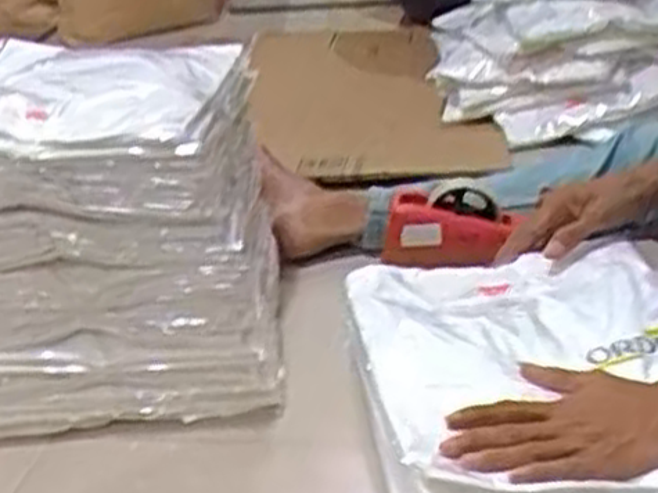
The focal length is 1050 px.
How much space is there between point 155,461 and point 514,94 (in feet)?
2.436

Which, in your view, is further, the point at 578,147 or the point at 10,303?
the point at 578,147

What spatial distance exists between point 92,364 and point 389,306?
0.900 ft

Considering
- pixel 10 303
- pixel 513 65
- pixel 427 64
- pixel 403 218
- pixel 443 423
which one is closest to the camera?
pixel 443 423

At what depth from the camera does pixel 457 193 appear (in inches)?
44.33

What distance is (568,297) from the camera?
93.6 centimetres

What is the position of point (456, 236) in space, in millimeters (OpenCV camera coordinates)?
(135, -11, 1106)

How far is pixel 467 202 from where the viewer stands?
1136 mm

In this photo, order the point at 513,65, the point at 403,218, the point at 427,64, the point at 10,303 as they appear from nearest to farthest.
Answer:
1. the point at 10,303
2. the point at 403,218
3. the point at 513,65
4. the point at 427,64

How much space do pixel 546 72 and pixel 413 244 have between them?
36.9cm

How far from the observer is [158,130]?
855 millimetres

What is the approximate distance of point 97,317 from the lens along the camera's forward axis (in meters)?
0.941

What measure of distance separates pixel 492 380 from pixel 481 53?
2.277 ft

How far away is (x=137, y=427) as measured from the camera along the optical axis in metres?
0.965

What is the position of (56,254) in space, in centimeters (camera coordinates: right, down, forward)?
(-24.0, 0.7, 92.0)

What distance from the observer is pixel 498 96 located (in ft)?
4.762

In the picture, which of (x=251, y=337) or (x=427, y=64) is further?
(x=427, y=64)

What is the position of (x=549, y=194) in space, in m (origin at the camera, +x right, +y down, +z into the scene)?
(0.223, -0.053, 1.061)

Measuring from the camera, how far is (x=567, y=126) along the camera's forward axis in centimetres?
140.7

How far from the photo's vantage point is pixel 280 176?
1.305 metres

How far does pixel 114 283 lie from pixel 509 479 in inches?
15.71

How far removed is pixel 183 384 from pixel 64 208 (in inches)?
7.85
